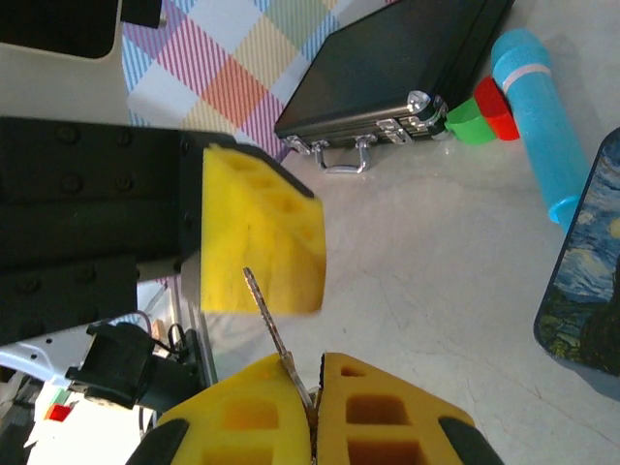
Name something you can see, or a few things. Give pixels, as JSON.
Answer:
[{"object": "key", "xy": [263, 312]}]

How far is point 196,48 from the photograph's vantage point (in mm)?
620

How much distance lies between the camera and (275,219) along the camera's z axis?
101 mm

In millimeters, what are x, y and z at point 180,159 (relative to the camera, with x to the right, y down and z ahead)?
(-46, -27, 139)

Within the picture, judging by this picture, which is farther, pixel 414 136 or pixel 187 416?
pixel 414 136

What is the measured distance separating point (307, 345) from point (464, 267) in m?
0.176

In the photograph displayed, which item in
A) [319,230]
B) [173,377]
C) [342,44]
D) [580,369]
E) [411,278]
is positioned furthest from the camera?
[342,44]

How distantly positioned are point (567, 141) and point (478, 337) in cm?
15.1

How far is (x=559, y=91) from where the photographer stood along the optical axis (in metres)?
0.325

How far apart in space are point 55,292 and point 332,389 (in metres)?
0.097

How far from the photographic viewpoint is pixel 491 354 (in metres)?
0.258

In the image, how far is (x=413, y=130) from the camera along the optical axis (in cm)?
39.6

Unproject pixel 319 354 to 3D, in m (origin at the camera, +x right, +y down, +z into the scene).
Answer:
(0.013, 0.118, 0.372)

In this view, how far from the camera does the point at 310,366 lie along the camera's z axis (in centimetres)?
8.2

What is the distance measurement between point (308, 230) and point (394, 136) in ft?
1.128

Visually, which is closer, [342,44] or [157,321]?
[342,44]

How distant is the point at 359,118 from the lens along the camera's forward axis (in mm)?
428

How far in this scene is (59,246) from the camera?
12.0 cm
